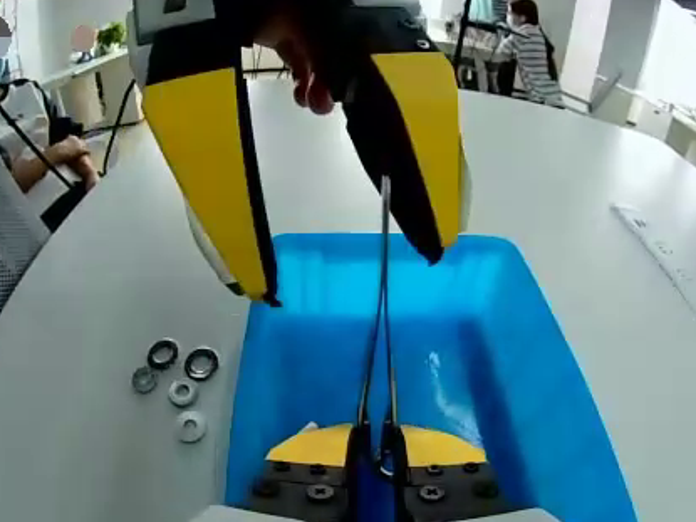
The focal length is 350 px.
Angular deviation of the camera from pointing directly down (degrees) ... 49 deg
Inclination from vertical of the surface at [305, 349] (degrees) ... 86 deg
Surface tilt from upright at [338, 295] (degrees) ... 7 deg
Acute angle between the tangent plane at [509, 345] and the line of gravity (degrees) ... 9 deg
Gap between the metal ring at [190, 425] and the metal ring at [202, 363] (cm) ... 2.0 cm
